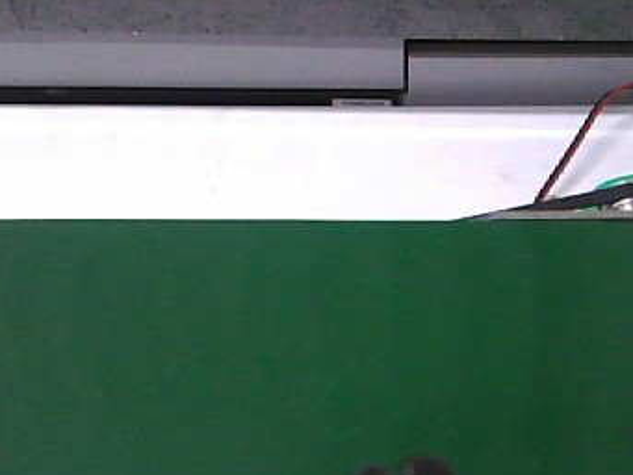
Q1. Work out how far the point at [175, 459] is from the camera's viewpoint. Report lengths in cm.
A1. Roughly 32.5 cm.

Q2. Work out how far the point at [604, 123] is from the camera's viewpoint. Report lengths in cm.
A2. Roughly 55.8 cm.

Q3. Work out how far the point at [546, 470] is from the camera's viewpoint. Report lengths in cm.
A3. Roughly 30.8 cm.

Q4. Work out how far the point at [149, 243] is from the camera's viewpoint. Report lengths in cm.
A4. Roughly 40.8 cm.

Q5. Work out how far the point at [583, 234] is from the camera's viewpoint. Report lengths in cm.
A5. Roughly 39.1 cm.

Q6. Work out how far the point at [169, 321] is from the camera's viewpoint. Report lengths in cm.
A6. Roughly 37.3 cm.

